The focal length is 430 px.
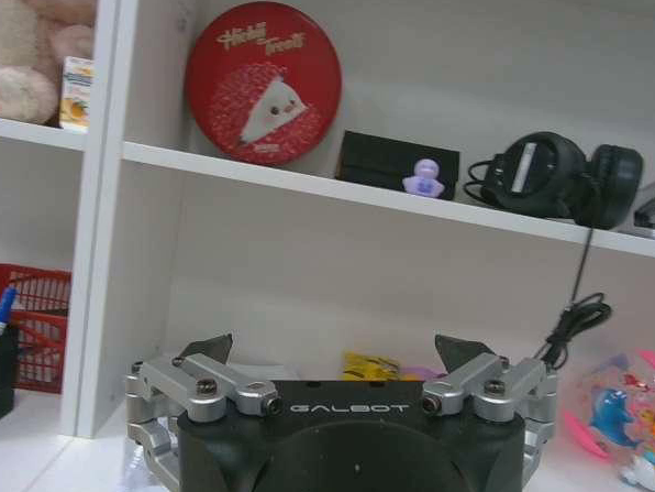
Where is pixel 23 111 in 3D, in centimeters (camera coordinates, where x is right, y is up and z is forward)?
(-34.5, 15.2, 47.2)

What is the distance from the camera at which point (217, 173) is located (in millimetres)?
441

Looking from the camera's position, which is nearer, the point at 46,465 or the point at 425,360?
the point at 46,465

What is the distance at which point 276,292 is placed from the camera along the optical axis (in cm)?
71.3

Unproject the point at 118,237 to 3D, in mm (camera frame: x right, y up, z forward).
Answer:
(-231, 10, 467)

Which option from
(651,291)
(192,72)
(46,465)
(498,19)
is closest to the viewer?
(46,465)

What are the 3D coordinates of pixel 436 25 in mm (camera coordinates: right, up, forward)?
(164, 330, 646)

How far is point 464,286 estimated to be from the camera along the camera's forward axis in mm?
722

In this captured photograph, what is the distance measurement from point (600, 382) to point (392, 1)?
0.663 m

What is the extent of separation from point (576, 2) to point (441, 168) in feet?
1.114

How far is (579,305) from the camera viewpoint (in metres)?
0.438

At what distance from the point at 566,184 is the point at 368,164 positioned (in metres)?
0.234

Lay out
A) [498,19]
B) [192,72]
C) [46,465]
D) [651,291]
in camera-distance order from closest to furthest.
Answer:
[46,465] → [192,72] → [498,19] → [651,291]

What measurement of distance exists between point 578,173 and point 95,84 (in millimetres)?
520

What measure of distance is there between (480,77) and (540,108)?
106 millimetres

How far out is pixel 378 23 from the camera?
64.2 centimetres

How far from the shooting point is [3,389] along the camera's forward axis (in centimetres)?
48.5

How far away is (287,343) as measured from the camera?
72.8 cm

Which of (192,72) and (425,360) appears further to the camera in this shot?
(425,360)

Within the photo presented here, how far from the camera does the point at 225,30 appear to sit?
57.3 cm

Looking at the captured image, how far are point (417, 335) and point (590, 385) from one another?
0.280m

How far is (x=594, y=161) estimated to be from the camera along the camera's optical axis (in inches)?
19.92
